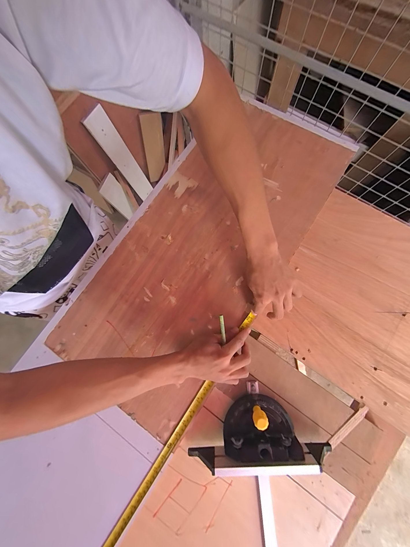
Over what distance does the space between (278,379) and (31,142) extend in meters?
0.56

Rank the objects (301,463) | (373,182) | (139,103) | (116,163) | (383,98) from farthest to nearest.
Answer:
(116,163)
(373,182)
(383,98)
(301,463)
(139,103)

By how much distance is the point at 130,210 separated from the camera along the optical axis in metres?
1.27

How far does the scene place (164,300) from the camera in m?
0.46

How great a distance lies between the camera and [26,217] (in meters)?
0.25

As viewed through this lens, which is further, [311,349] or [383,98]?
[383,98]

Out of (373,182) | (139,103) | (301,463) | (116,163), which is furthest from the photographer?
(116,163)

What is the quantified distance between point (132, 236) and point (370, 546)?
6.780 ft

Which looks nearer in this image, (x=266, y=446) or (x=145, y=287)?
(x=266, y=446)

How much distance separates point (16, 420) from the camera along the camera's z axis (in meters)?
0.23

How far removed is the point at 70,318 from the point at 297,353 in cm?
53.3

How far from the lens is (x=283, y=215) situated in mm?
482

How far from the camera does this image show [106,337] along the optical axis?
44.5 centimetres

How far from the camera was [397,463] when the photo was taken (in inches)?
44.09

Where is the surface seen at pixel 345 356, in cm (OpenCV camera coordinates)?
(31.2, 18.5, 43.0)

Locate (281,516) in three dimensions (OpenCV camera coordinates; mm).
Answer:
(148, 473, 375)

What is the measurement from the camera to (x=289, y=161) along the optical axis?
513 mm

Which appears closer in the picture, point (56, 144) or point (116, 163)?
point (56, 144)

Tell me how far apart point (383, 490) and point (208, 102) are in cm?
196.1

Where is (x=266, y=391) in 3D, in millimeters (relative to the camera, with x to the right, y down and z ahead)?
(135, 258, 421)

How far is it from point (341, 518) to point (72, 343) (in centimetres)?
65.8

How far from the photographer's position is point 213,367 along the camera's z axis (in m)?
0.36

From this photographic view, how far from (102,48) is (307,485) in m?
0.72
